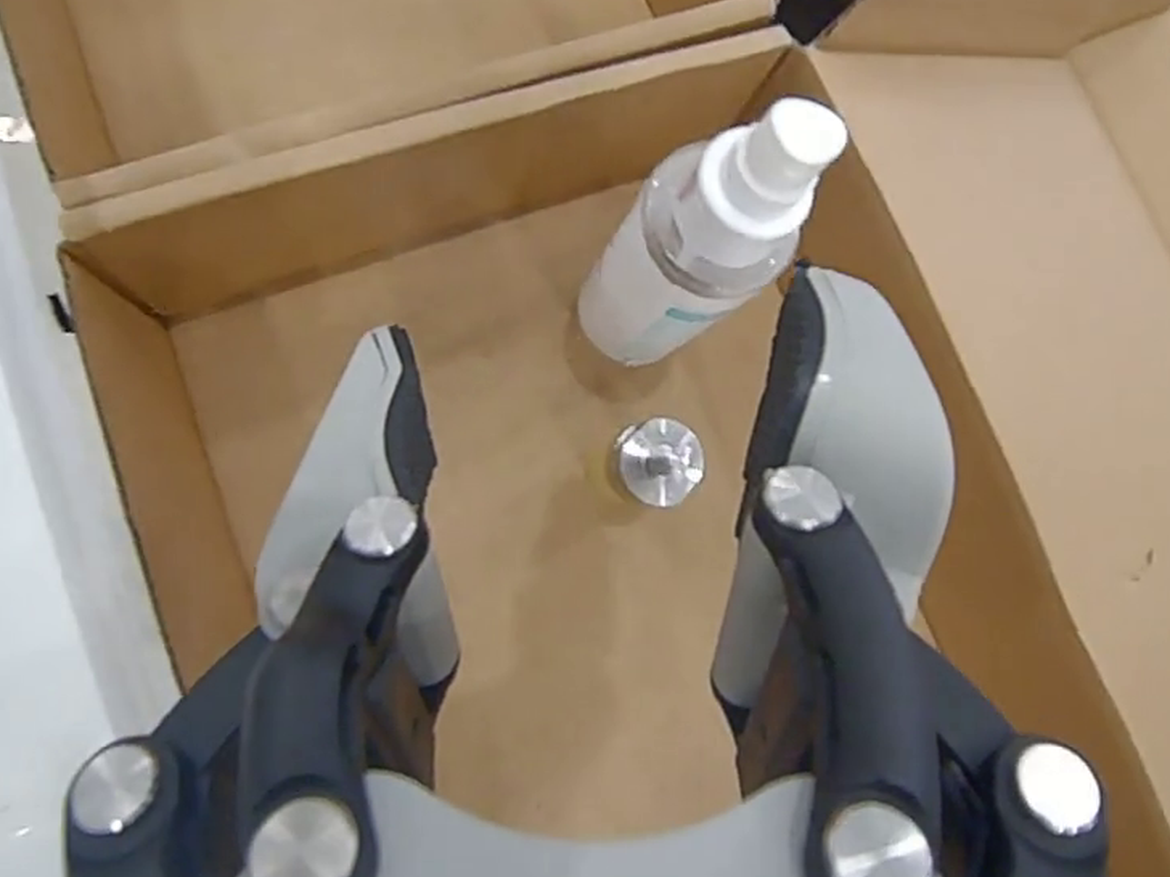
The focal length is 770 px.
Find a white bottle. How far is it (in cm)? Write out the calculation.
Position in the image: (706, 235)
Edge pixels: (662, 161), (761, 288)
Span in pixels = sqrt((761 - 662)^2 + (288 - 161)^2) = 161 px
True span: about 3.9 cm
Distance = focal length * true span / span in pixels = 770 * 3.9 / 161 = 18.7 cm
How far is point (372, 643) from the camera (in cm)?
7.7
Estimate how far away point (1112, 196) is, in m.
0.336
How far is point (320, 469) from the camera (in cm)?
9.8
